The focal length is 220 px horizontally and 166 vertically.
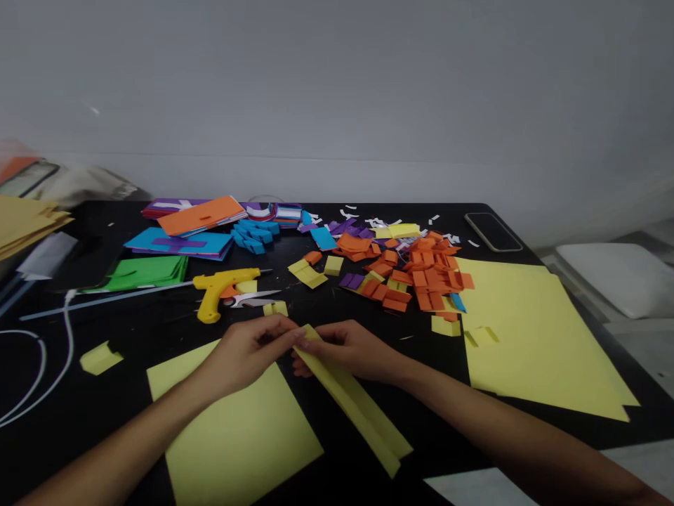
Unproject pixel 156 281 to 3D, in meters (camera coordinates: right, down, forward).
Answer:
(-0.291, 0.060, 0.341)

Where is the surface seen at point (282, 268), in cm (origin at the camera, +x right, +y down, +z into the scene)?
(-10.4, 3.8, 41.7)

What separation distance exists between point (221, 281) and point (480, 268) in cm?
50.7

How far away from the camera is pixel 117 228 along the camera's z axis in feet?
1.705

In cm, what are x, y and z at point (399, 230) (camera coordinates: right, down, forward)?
(13.1, -6.4, 48.3)

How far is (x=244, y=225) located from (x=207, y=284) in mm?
164

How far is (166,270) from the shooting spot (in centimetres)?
35.1

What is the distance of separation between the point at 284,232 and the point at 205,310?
0.263m

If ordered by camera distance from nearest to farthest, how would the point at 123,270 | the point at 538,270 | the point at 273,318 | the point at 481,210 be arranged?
the point at 273,318, the point at 123,270, the point at 538,270, the point at 481,210

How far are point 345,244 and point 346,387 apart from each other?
30.1 cm

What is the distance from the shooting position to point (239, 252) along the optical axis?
448 mm

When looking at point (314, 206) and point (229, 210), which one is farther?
point (314, 206)

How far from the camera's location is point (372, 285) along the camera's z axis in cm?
39.1

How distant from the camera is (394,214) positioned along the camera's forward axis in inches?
22.23

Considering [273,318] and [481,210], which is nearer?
[273,318]

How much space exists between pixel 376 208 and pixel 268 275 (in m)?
0.349

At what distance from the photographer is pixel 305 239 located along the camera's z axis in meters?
0.483

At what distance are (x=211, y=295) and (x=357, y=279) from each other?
23.7 centimetres

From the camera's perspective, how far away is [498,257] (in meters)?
0.514

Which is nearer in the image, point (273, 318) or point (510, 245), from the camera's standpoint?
point (273, 318)

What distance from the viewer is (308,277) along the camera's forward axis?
1.316 ft

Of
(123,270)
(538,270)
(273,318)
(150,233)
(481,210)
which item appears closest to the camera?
(273,318)

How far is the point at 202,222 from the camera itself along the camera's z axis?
411mm
